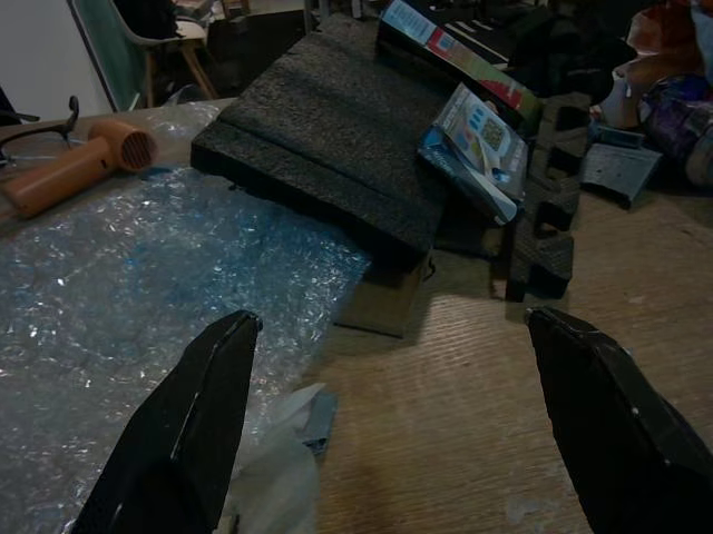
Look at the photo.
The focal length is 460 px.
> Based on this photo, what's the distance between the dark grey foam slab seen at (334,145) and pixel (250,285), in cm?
Approximately 9.8 cm.
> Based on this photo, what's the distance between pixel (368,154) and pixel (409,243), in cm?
Approximately 6.8 cm.
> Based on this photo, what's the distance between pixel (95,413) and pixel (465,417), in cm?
Approximately 15.2 cm.
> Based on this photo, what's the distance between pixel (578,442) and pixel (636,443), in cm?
Approximately 1.7 cm.
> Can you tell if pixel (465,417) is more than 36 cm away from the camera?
No.
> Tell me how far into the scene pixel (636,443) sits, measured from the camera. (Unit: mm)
Approximately 67 mm.
